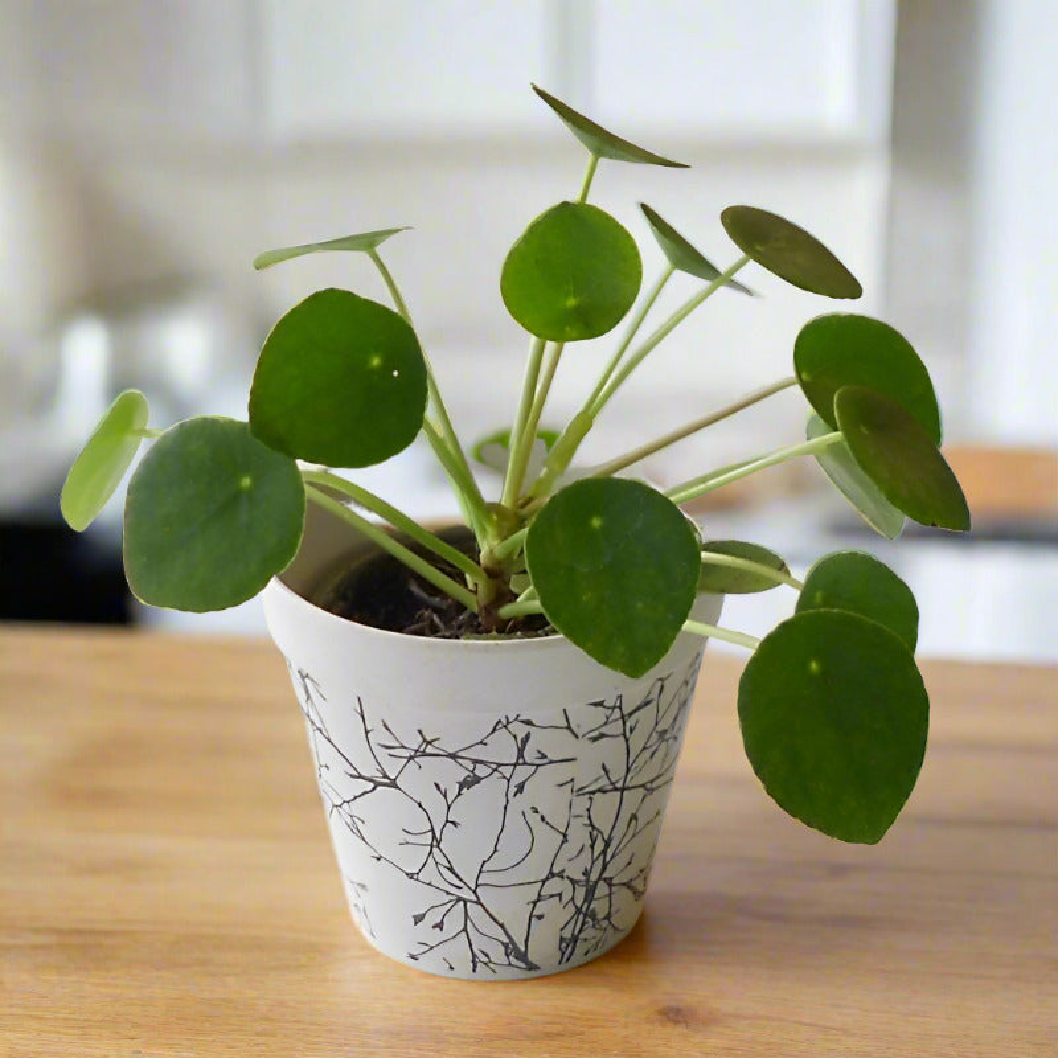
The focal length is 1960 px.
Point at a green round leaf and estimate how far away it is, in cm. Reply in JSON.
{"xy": [836, 721], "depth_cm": 51.5}
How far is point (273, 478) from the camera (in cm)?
51.9
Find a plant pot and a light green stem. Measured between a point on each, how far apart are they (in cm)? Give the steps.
Plant pot: at (479, 779), depth ~ 56.9 cm
Light green stem: at (445, 421), depth ~ 59.7 cm
Difference in the image plane ~ 10.6 cm
Depth difference = 59.7 - 56.9 = 2.8 cm
Total distance = sqrt(difference in the image plane**2 + depth difference**2) = sqrt(10.6**2 + 2.8**2) = 11.0 cm
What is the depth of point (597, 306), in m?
0.540
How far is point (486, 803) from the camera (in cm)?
57.3
